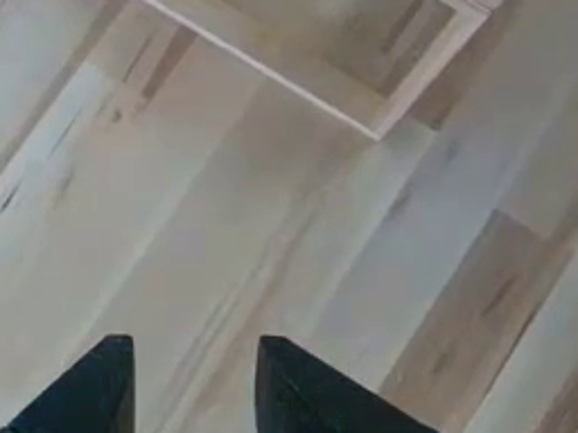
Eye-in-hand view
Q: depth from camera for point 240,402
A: Somewhere near 36.5 cm.
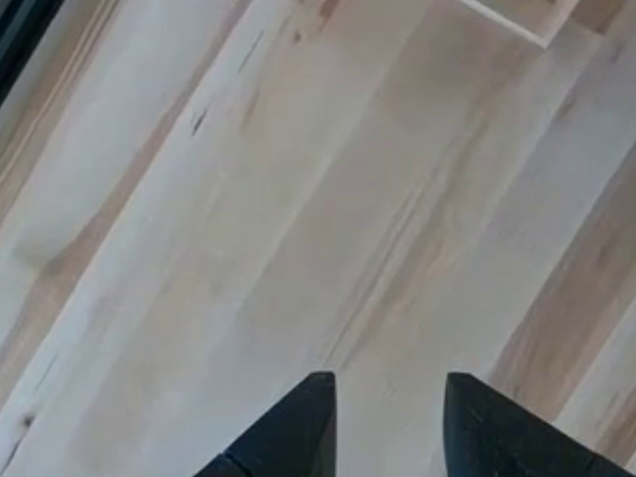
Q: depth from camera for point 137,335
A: Somewhere near 37.1 cm.
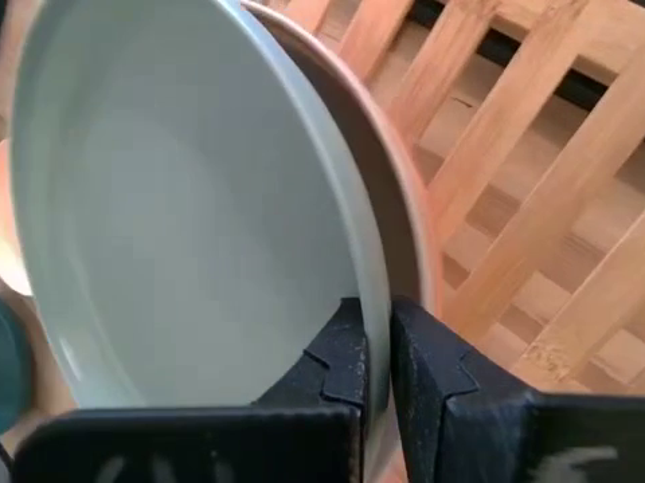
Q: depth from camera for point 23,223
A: Somewhere near 19.4 cm.
